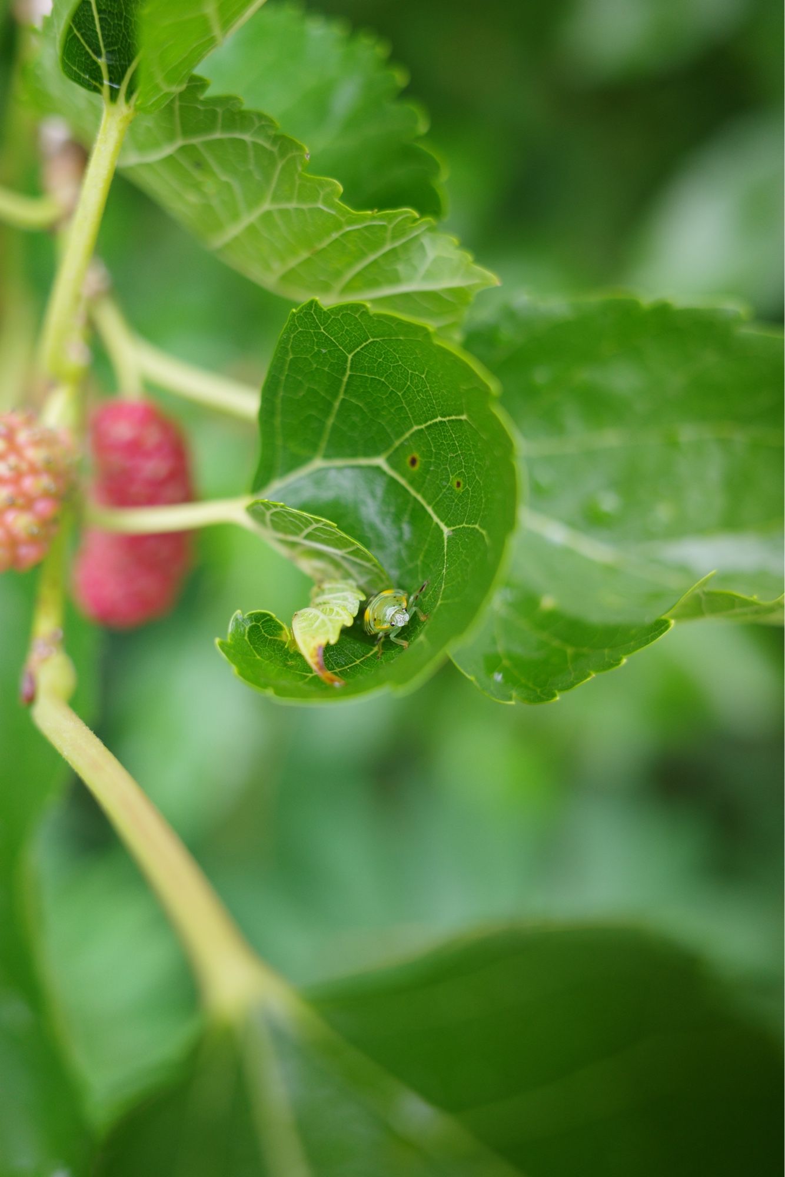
Guess the length of the unripe pink mulberry near column 128, row 482. Roughly is fine. -> 1 inch
Could you figure out which of the green leaf near column 273, row 206 and the leaf petiole near column 167, row 367 is farther away? -> The leaf petiole
Could you estimate how far the unripe pink mulberry near column 128, row 482 is from the camera? Roughly is fine. -> 5 inches
